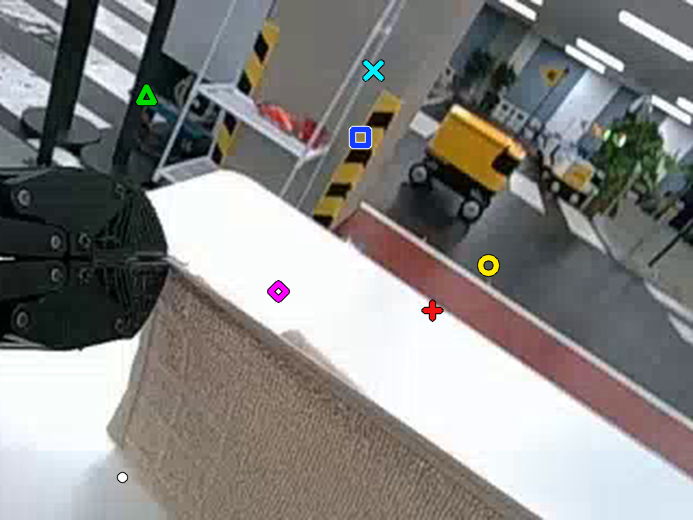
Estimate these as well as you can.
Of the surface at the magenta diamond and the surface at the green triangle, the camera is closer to the surface at the magenta diamond.
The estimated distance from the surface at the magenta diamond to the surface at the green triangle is 173 cm.
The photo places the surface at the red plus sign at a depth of 60 cm.
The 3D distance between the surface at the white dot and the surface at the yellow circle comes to 344 cm.
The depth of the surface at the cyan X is 199 cm.
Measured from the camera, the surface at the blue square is 211 cm away.
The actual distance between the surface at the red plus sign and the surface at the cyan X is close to 165 cm.
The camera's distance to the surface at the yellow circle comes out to 349 cm.
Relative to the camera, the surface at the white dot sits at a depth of 25 cm.
